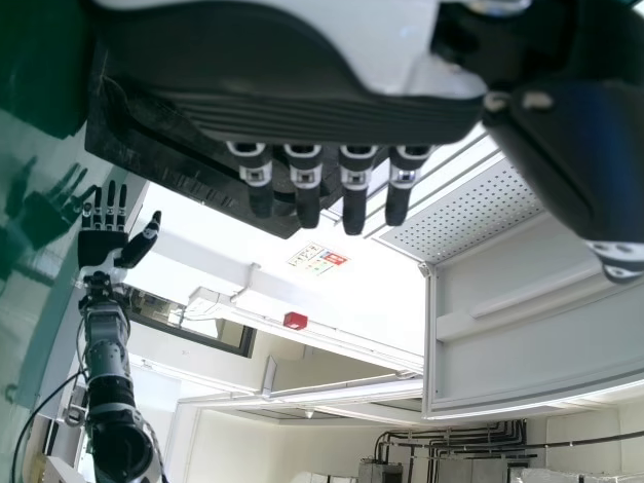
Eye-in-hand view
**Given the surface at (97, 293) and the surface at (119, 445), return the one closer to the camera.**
The surface at (119, 445).

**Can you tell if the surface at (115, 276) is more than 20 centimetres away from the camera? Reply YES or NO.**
YES.

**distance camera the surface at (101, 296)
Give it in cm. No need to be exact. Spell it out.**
Forty-five centimetres.

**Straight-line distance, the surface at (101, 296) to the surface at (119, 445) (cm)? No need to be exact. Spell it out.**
Eighteen centimetres.

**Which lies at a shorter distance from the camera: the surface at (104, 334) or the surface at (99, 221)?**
The surface at (104, 334).

